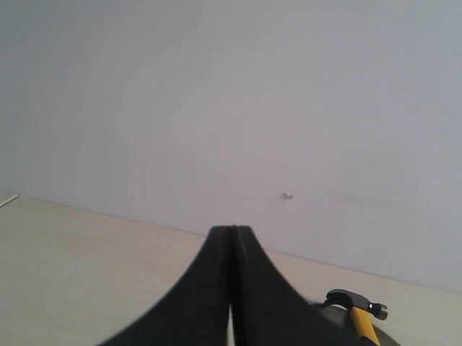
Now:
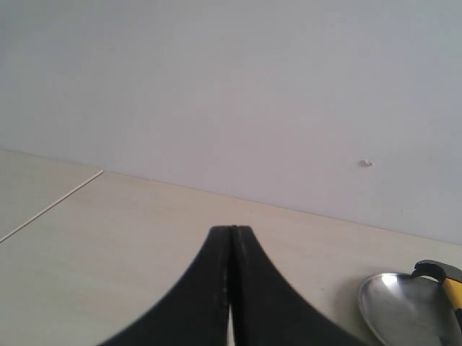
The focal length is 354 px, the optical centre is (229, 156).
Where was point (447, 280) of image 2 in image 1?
[354, 308]
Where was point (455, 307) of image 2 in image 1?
[359, 335]
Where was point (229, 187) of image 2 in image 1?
[156, 216]
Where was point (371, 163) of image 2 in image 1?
[292, 196]
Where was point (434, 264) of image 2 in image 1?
[344, 293]
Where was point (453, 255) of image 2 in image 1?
[361, 284]
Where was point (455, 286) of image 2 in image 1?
[361, 314]
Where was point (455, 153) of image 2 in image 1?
[363, 190]
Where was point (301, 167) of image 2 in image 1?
[228, 198]
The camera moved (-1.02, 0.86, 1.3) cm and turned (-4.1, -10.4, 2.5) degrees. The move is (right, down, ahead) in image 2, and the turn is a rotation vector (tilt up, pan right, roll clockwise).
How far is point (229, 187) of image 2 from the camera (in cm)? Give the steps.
Match in image 1: (156, 216)
Lens distortion: small
With the camera's turn undone = (156, 216) rotated by (4.1, 10.4, -2.5) degrees = (224, 191)
Disparity in x = 224 - 229 = -5 px, too small to triangulate
Depth by eye ≈ 71.0 cm
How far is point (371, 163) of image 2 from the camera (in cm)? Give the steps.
Match in image 1: (292, 196)
Lens distortion: small
With the camera's turn undone = (292, 196) rotated by (4.1, 10.4, -2.5) degrees = (362, 167)
Disparity in x = 362 - 371 = -9 px, too small to triangulate
Depth by eye ≈ 64.7 cm
